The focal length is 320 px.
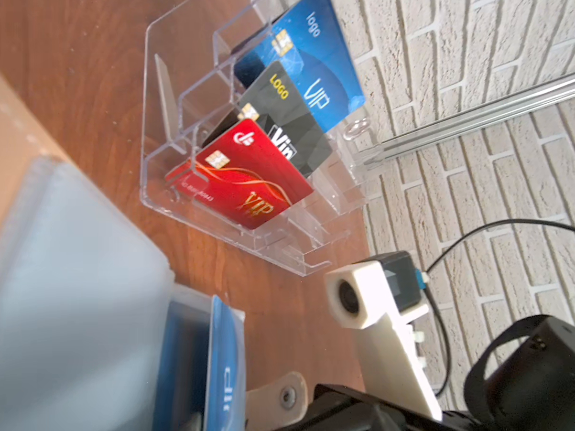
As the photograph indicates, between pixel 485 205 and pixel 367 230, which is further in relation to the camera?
pixel 367 230

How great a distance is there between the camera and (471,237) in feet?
2.322

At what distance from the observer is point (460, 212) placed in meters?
0.732

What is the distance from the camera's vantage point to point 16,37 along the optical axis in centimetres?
11.8

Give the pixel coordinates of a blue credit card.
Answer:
[222, 383]

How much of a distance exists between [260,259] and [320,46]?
139 millimetres

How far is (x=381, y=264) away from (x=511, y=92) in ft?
2.210

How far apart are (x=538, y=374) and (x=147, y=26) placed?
0.283 meters

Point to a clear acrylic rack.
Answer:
(161, 95)

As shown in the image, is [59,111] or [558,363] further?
[558,363]

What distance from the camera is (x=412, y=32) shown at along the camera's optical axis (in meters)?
0.526

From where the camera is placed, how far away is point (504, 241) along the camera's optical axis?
67.8 cm

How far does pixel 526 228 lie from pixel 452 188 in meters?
0.164

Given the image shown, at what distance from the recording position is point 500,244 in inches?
26.74

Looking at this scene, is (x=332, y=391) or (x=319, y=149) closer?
(x=332, y=391)

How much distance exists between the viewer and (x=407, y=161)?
81.8 centimetres

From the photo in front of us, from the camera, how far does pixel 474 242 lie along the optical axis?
70.1 cm

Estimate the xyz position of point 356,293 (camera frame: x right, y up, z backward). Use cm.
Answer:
(3.8, -4.1, -17.6)

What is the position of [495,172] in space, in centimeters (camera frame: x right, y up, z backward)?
(46.7, 8.7, -72.7)
